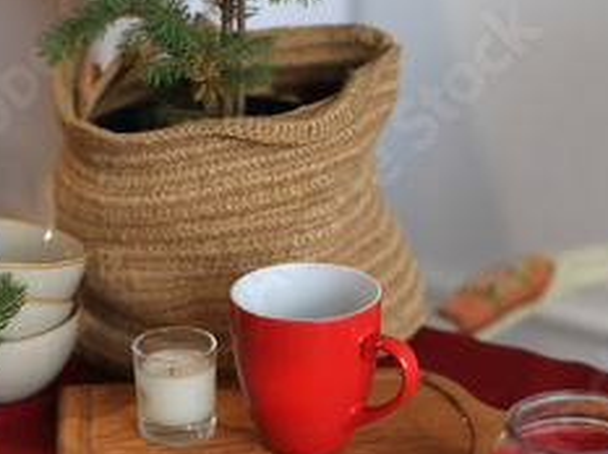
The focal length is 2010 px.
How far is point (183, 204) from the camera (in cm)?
137.0
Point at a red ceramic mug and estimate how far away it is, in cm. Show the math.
Pixel: (311, 356)
Edges: (290, 264), (335, 452)
Apparent size = √((335 − 290)² + (452 − 264)²) = 193 px
Real size ≈ 12.3 cm
Distance = focal length × real size / apparent size = 2010 × 12.3 / 193 = 128.1 cm
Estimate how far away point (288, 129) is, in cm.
134.5
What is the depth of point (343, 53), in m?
1.51
